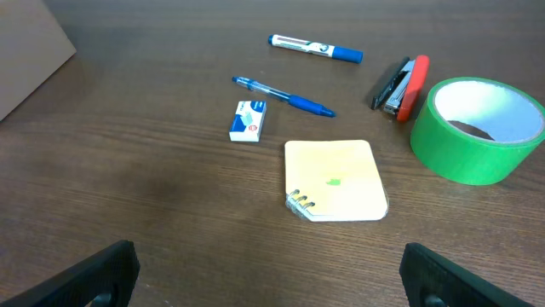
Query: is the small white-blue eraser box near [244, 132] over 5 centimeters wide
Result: No
